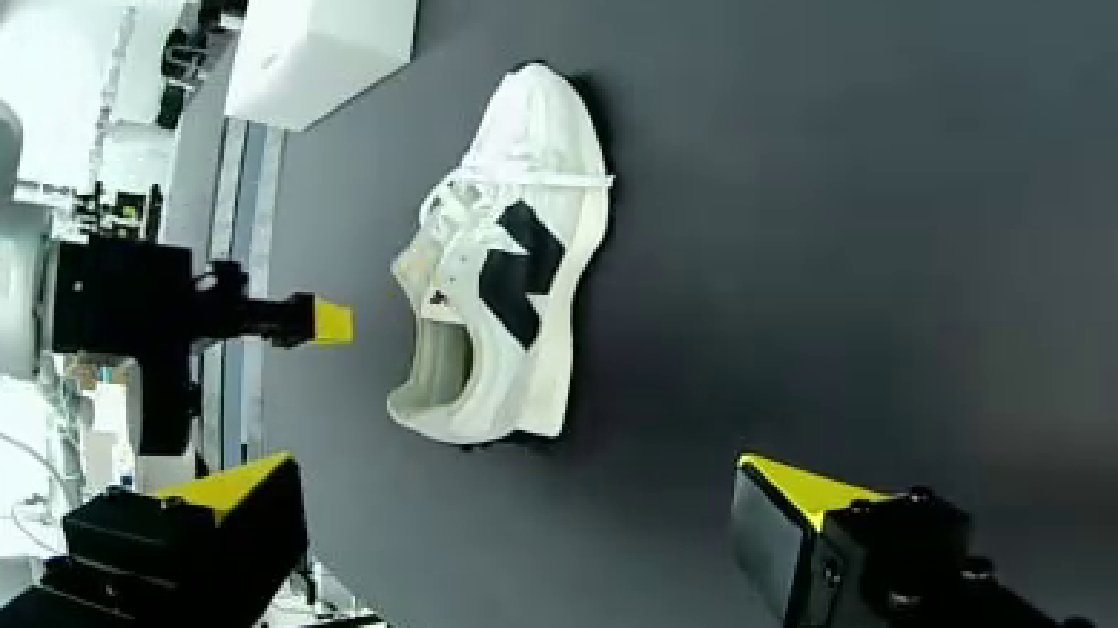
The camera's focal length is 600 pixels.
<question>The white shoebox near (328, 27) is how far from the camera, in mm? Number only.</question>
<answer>622</answer>
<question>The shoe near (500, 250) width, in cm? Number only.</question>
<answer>11.8</answer>
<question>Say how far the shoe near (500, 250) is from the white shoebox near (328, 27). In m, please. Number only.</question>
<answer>0.386</answer>
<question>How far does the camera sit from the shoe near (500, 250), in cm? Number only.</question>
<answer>40.7</answer>
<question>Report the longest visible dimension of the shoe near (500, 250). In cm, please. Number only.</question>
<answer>27.9</answer>
